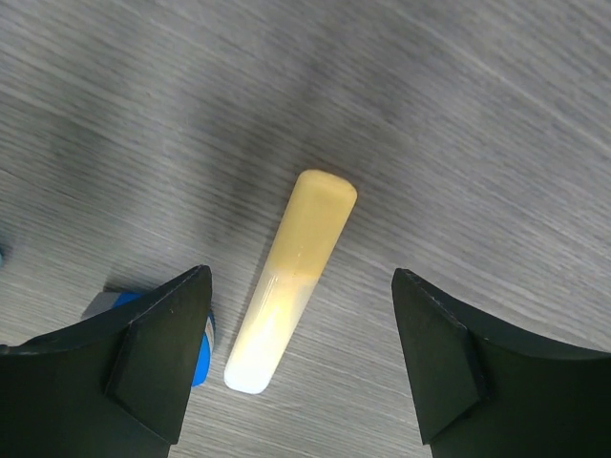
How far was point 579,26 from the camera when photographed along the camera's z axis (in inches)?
5.28

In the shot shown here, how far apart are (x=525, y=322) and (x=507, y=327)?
0.13 meters

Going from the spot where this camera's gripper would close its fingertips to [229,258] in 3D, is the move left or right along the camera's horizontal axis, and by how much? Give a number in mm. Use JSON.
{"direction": "left", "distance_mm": 32}

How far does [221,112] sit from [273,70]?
0.97 inches

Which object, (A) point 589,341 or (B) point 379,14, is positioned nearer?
(B) point 379,14

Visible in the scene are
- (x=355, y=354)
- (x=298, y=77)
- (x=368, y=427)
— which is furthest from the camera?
(x=368, y=427)

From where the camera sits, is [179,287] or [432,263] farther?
[432,263]

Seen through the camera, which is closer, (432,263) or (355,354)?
(432,263)

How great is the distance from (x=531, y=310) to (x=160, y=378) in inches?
6.97

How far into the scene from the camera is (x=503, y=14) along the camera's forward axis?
13.1cm

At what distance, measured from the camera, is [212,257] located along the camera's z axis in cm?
16.7

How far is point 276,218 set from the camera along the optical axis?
160 mm

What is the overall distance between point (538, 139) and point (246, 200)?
4.82 inches

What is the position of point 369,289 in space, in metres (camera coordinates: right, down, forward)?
(0.030, 0.029, 0.178)

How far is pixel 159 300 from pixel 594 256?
0.19 meters

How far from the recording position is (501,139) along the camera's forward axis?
15.0cm

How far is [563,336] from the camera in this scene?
197 mm

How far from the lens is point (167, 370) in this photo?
0.340 ft

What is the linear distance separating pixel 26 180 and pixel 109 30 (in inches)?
2.74

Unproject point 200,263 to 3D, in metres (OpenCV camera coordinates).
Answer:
(-0.048, 0.016, 0.168)

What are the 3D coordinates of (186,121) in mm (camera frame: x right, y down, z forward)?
(-46, -41, 142)

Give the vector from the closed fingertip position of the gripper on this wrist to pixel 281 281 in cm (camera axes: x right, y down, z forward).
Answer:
(-0.8, 0.4, 0.4)

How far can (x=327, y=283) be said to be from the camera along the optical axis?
17.5cm

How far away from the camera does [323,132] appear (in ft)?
0.48

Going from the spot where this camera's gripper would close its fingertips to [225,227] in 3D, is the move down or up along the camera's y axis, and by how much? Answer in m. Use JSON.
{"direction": "up", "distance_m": 0.018}

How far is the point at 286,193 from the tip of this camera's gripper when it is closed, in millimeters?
34

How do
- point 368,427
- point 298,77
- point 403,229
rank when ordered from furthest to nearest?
point 368,427 > point 403,229 > point 298,77
